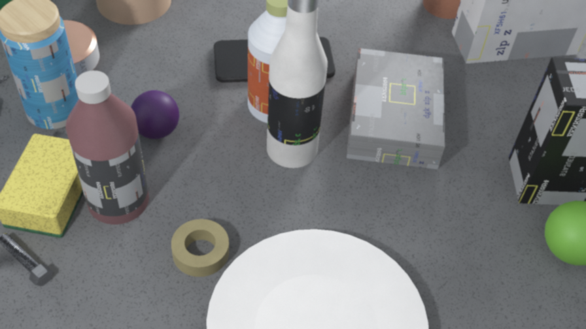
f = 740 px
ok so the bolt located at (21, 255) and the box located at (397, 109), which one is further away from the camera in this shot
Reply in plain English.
When the bolt located at (21, 255) and the box located at (397, 109) are compared by camera distance, the farther is the box.

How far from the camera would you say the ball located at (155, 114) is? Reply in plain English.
The ball located at (155, 114) is at a depth of 0.829m.

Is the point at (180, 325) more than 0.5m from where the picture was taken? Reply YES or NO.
YES.

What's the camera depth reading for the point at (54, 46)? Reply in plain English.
The camera is separated from the point at (54, 46) by 0.783m.

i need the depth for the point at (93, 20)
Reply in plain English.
The point at (93, 20) lies at roughly 0.998m from the camera.

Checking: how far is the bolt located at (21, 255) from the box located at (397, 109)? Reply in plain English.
The bolt located at (21, 255) and the box located at (397, 109) sit about 0.441m from each other.

